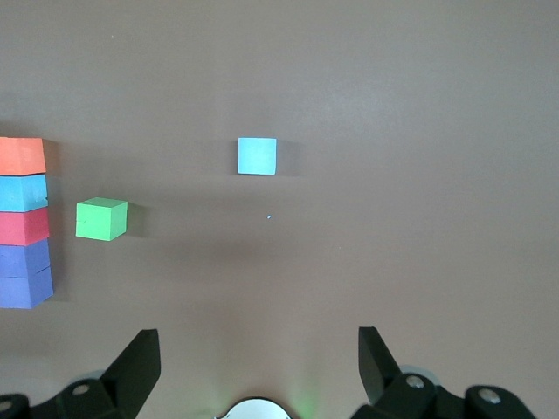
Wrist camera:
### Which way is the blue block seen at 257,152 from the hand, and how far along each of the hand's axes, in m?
0.025 m to the left / 0.109 m up / 0.402 m forward.

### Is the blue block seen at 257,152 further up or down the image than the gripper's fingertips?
Up.

